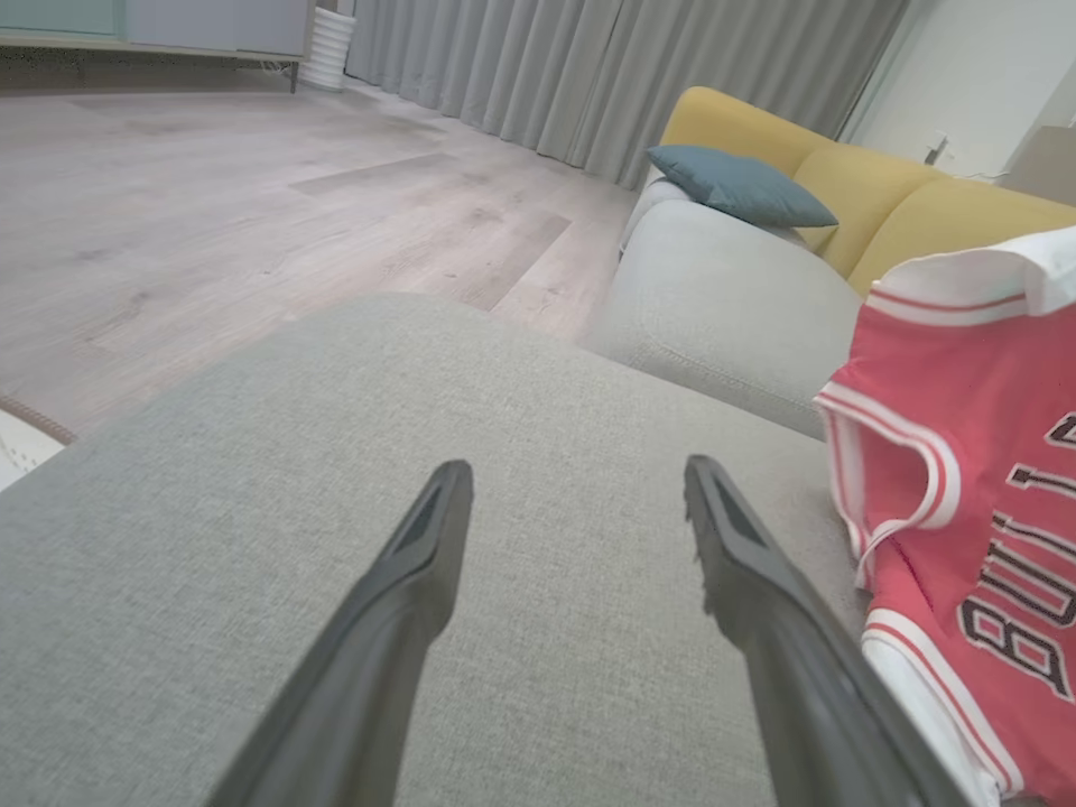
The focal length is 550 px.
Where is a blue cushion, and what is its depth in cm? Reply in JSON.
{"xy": [732, 183], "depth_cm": 157.4}
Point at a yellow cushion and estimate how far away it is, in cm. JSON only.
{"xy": [861, 181], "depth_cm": 171.1}
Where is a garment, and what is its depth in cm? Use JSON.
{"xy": [1020, 500], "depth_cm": 28.7}
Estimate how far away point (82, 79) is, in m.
1.714
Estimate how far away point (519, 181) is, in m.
2.609
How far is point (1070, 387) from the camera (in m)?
0.286
